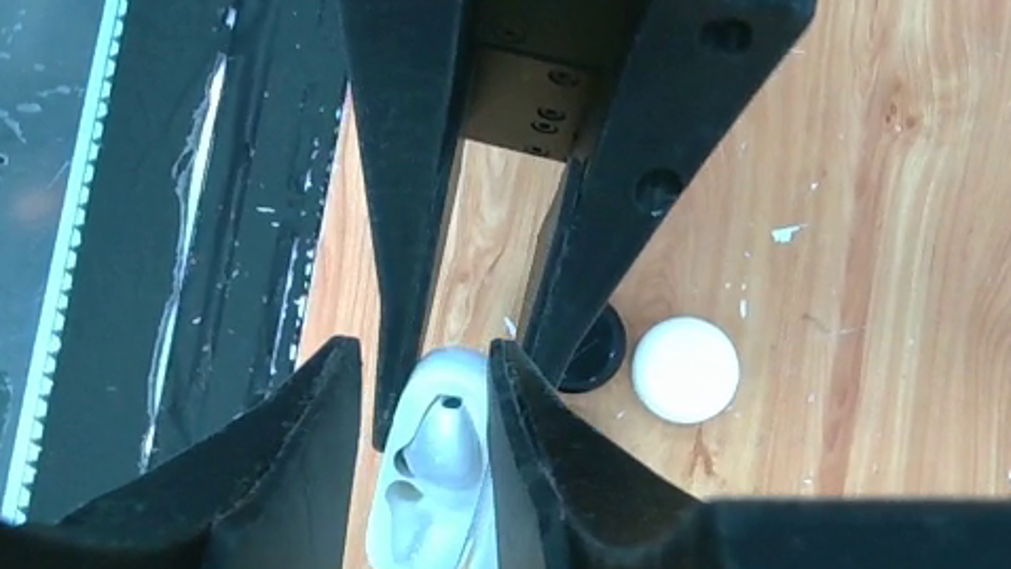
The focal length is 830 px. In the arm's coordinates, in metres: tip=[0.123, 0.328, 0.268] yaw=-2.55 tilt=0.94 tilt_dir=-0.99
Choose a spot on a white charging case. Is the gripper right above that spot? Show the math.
White charging case: at (430, 527)
Going straight down, the gripper lands at: (424, 359)
Error right in the picture ≈ 0.001 m
Error up in the picture ≈ -0.032 m
Picture right, in the arm's axes = (cos(yaw), sin(yaw)) = (cos(-2.55), sin(-2.55)) = (-0.830, -0.558)
Picture up, in the arm's axes = (-sin(yaw), cos(yaw)) = (0.558, -0.830)
Move = error right · picture right + error up · picture up = 0.001 · (-0.830, -0.558) + (-0.032) · (0.558, -0.830) = (-0.019, 0.026) m
New position = tip + move = (0.123, 0.328) + (-0.019, 0.026) = (0.104, 0.354) m
Length of the move = √((-0.019)² + 0.026²) = 0.032 m
Lined up (within 0.02 m)? 0.032 ≥ 0.02, so no
